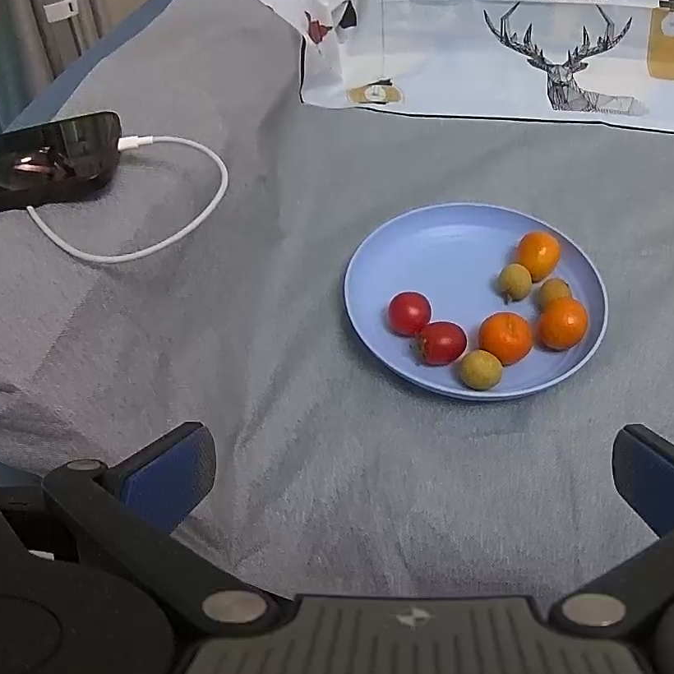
front-most of the small yellow fruit near x=478, y=371, the black phone = black phone
the round blue plate width, estimated (mm) = 196
the round blue plate depth estimate (mm) = 501
